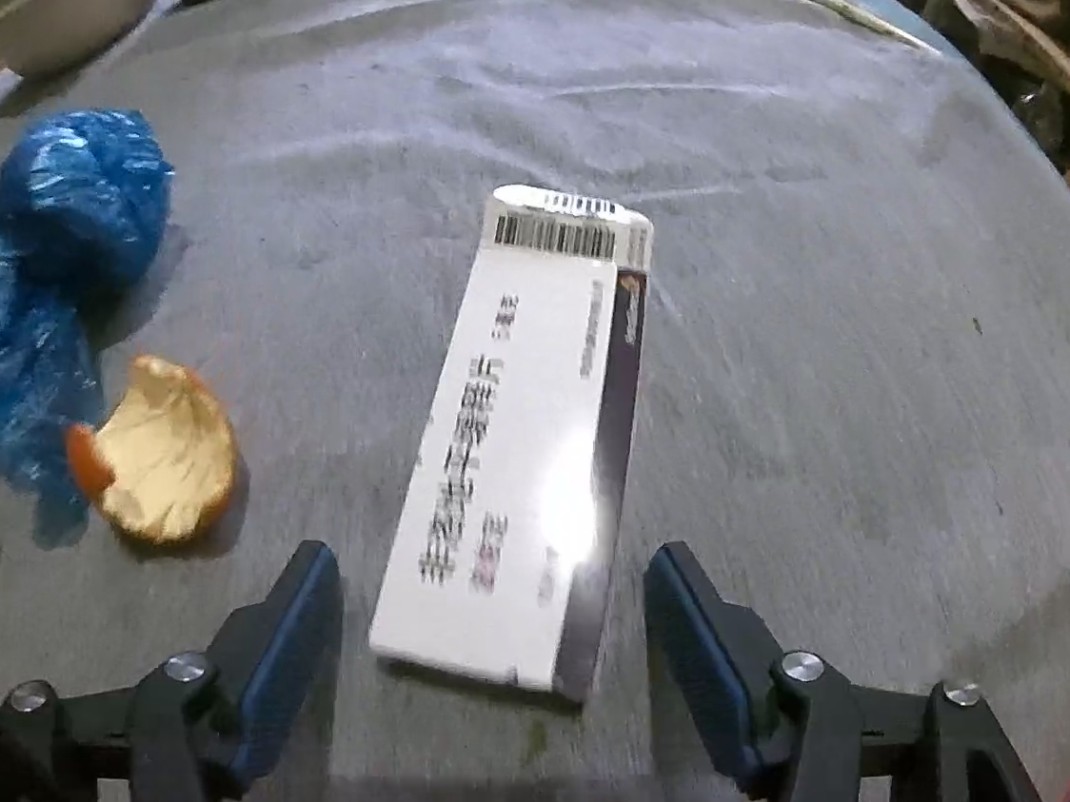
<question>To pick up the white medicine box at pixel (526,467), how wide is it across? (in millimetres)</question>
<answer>Maybe 45 mm.</answer>
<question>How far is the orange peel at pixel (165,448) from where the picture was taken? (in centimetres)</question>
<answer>About 12.5 cm from the camera.</answer>
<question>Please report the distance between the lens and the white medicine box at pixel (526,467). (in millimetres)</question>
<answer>123 mm from the camera.</answer>
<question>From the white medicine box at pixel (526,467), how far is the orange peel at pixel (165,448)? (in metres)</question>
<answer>My estimate is 0.086 m.</answer>
